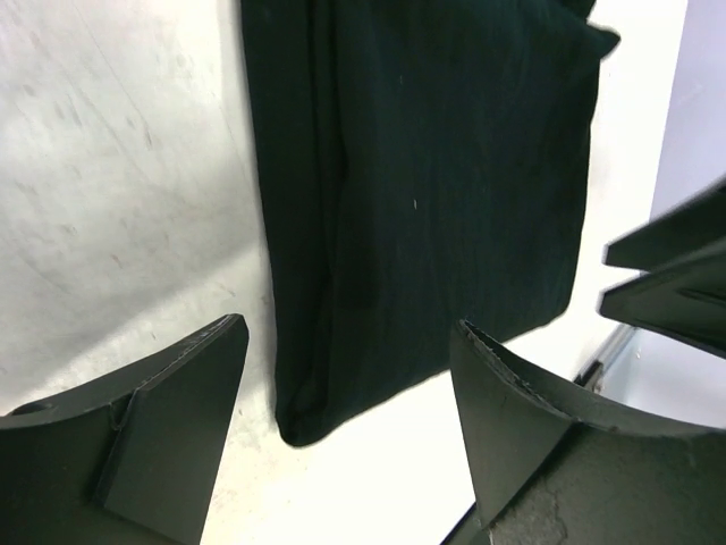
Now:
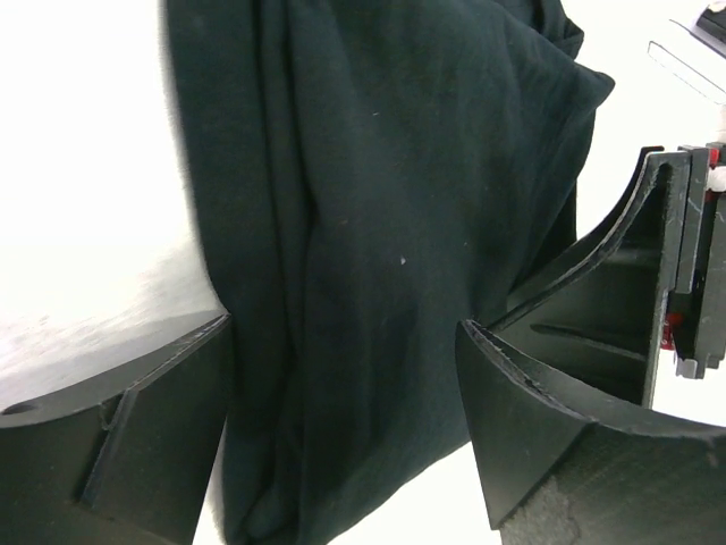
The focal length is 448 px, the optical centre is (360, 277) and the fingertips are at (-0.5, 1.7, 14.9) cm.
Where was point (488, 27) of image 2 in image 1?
[497, 1]
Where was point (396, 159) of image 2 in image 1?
[417, 116]
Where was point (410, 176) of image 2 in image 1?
[428, 130]
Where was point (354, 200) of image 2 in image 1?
[377, 154]
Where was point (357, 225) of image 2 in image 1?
[377, 175]
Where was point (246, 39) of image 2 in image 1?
[302, 25]
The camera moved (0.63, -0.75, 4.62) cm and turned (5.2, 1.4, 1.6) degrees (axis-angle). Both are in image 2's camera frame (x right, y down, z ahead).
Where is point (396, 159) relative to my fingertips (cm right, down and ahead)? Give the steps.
In image 1: (417, 116)
Lens distortion: small
Without the rotation = (417, 116) rotated by (-5.2, -1.4, -1.6) degrees = (401, 160)
Shift in x = 401 - 396 = 5 px, too small to triangulate
Estimated depth ≈ 17.4 cm
Right of the camera = (x - centre x) * depth / focal length = (396 - 360) * 17.4 / 448 = 1.4 cm
Down from the camera = (y - centre y) * depth / focal length = (159 - 277) * 17.4 / 448 = -4.6 cm
Offset = (right, down, depth) - fingertips = (1.4, -4.6, 17.4) - (-0.5, 1.7, 14.9) = (1.9, -6.3, 2.5) cm
Between the fingers? no
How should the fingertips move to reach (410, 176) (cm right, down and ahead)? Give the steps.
In image 1: (428, 130)
Lens distortion: small
Without the rotation = (428, 130) rotated by (-5.2, -1.4, -1.6) degrees = (412, 173)
Shift in y = 173 - 176 = -3 px, too small to triangulate
Estimated depth ≈ 18.2 cm
Right of the camera = (x - centre x) * depth / focal length = (410 - 360) * 18.2 / 448 = 2.0 cm
Down from the camera = (y - centre y) * depth / focal length = (176 - 277) * 18.2 / 448 = -4.1 cm
Offset = (right, down, depth) - fingertips = (2.0, -4.1, 18.2) - (-0.5, 1.7, 14.9) = (2.5, -5.8, 3.3) cm
Between the fingers? no
